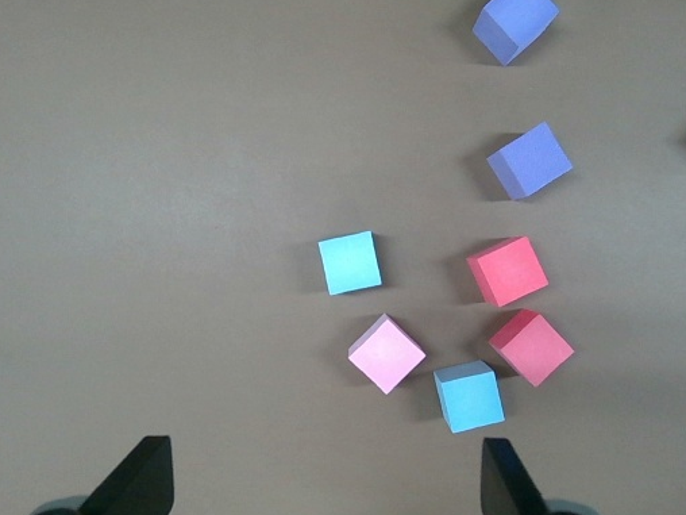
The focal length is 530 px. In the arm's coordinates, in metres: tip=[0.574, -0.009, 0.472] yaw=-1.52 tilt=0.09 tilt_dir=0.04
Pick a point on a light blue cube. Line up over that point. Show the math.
Light blue cube: pixel (350, 264)
Where the gripper would land: (351, 320)
Error right in the image ≈ 0.001 m
Error up in the image ≈ 0.069 m
Image right, in the arm's axes = (cos(yaw), sin(yaw)) = (cos(-1.52), sin(-1.52)) = (0.051, -0.999)
Image up, in the arm's axes = (-sin(yaw), cos(yaw)) = (0.999, 0.051)
Move = error right · image right + error up · image up = 0.001 · (0.051, -0.999) + 0.069 · (0.999, 0.051) = (0.069, 0.003) m
New position = tip + move = (0.574, -0.009) + (0.069, 0.003) = (0.643, -0.006) m
Length of the move = √(0.069² + 0.003²) = 0.069 m
Lined up before moving (within 0.02 m)? 0.069 ≥ 0.02, so no
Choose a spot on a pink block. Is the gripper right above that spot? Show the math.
Pink block: pixel (386, 354)
Where the gripper would land: (351, 320)
Error right in the image ≈ 0.040 m
Error up in the image ≈ -0.033 m
Image right, in the arm's axes = (cos(yaw), sin(yaw)) = (cos(-1.52), sin(-1.52)) = (0.051, -0.999)
Image up, in the arm's axes = (-sin(yaw), cos(yaw)) = (0.999, 0.051)
Move = error right · image right + error up · image up = 0.040 · (0.051, -0.999) + (-0.033) · (0.999, 0.051) = (-0.031, -0.042) m
New position = tip + move = (0.574, -0.009) + (-0.031, -0.042) = (0.543, -0.051) m
Length of the move = √((-0.031)² + (-0.042)²) = 0.052 m
Lined up (within 0.02 m)? 0.052 ≥ 0.02, so no
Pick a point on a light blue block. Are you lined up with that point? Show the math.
Light blue block: pixel (467, 385)
Where the gripper would land: (351, 320)
Error right in the image ≈ 0.131 m
Error up in the image ≈ -0.070 m
Image right, in the arm's axes = (cos(yaw), sin(yaw)) = (cos(-1.52), sin(-1.52)) = (0.051, -0.999)
Image up, in the arm's axes = (-sin(yaw), cos(yaw)) = (0.999, 0.051)
Move = error right · image right + error up · image up = 0.131 · (0.051, -0.999) + (-0.070) · (0.999, 0.051) = (-0.063, -0.134) m
New position = tip + move = (0.574, -0.009) + (-0.063, -0.134) = (0.511, -0.143) m
Length of the move = √((-0.063)² + (-0.134)²) = 0.148 m
Lined up (within 0.02 m)? 0.148 ≥ 0.02, so no
